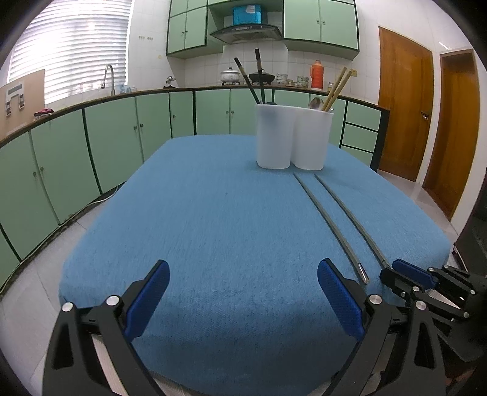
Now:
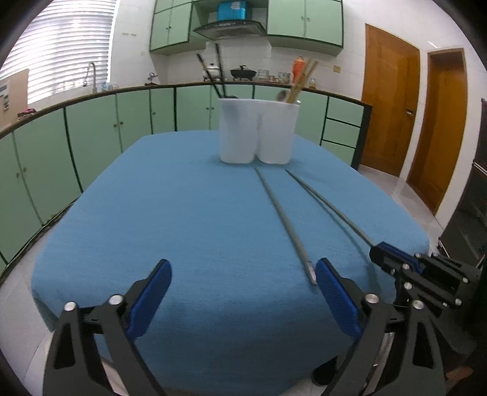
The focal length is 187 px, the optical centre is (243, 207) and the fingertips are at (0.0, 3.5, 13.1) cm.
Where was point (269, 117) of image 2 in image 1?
[305, 124]
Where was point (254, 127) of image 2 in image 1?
[290, 134]
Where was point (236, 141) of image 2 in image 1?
[274, 147]
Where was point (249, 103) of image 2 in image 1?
[286, 110]
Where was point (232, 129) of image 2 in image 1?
[269, 135]
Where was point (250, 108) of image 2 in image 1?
[287, 115]
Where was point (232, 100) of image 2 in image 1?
[270, 106]
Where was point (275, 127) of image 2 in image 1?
[310, 134]
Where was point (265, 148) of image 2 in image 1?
[300, 154]
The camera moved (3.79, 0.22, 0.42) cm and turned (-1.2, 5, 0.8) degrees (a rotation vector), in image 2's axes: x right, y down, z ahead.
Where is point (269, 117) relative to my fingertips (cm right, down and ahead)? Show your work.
Same point in image 1: (305, 124)
Lens distortion: too large to triangulate
Depth ≈ 30.7 cm
Right of the camera ≈ 4.6 cm
Down from the camera ≈ -16.3 cm
Offset = (right, down, depth) - fingertips = (4.6, -16.3, 30.7) - (0.0, 3.5, 13.1) = (4.6, -19.8, 17.6) cm
Between the fingers? no
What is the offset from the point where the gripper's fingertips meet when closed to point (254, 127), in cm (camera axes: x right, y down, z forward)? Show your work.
Same point in image 1: (290, 134)
Lens distortion: too large to triangulate
Depth ≈ 31.6 cm
Right of the camera ≈ 1.9 cm
Down from the camera ≈ -14.4 cm
Offset = (right, down, depth) - fingertips = (1.9, -14.4, 31.6) - (0.0, 3.5, 13.1) = (1.9, -17.9, 18.5) cm
Between the fingers? no
